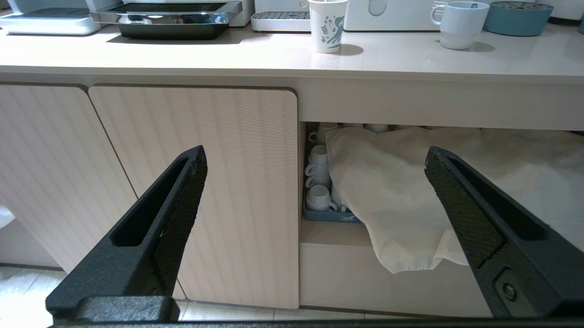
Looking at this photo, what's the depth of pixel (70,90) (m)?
around 0.569 m
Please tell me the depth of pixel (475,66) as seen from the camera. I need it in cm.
around 51.5 cm
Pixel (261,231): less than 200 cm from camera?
yep
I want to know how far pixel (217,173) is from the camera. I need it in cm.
around 66.6 cm
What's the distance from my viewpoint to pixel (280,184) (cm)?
around 66.8 cm
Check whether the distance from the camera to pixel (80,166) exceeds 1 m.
nope
